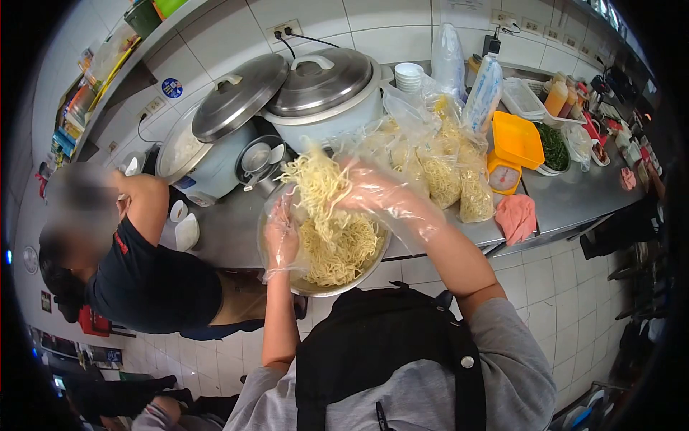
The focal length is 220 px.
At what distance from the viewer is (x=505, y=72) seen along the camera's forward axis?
2.275 ft

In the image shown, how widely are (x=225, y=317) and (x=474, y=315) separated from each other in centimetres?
73.9

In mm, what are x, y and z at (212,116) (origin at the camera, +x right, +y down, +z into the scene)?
(-407, -293, 541)

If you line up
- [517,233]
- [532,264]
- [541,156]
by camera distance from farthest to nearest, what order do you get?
[532,264], [517,233], [541,156]

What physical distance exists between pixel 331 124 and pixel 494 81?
17.51 inches

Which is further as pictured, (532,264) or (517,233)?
(532,264)

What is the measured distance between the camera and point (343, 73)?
20.28 inches

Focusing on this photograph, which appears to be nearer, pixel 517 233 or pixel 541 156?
pixel 541 156

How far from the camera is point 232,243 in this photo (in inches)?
36.93

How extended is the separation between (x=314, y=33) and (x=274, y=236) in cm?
78.9

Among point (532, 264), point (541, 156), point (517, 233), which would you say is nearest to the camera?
point (541, 156)

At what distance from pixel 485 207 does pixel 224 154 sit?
31.94 inches

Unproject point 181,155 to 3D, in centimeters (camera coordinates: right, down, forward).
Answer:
(-62.0, -21.6, 64.7)

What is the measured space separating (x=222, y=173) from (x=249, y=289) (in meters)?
0.46

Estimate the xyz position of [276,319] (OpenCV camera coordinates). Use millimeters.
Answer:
(-130, 203, 370)

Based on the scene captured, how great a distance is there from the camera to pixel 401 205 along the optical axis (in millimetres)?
259

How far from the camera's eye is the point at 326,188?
0.29 metres

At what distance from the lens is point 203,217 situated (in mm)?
844

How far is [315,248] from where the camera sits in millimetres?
545

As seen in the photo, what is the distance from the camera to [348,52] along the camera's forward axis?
1.760ft

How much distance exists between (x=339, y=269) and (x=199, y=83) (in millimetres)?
974

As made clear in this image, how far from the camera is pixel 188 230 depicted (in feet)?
2.45
